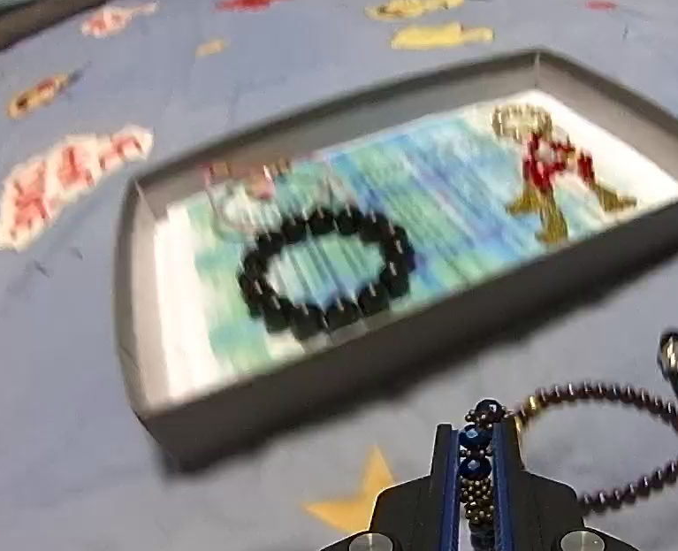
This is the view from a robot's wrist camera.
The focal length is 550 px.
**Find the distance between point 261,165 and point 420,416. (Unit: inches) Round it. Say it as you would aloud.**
Eight inches

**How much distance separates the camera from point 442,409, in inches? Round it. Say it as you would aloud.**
Eight inches

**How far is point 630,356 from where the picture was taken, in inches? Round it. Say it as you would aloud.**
Seven inches

